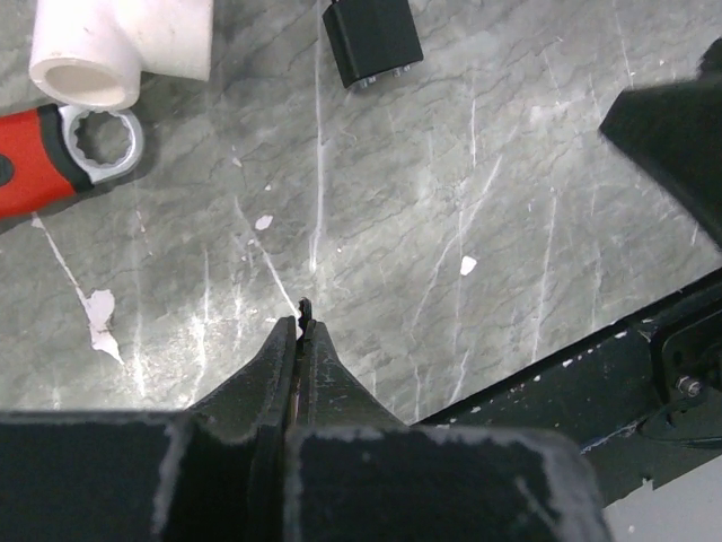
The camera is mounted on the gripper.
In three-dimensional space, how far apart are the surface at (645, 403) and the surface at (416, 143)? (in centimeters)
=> 22.4cm
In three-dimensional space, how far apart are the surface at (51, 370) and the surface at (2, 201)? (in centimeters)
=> 7.7cm
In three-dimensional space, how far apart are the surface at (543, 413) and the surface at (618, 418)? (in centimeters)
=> 5.5cm
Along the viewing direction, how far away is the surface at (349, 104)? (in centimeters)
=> 21.6cm
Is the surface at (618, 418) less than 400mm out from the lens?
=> yes
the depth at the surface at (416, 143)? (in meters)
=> 0.231m
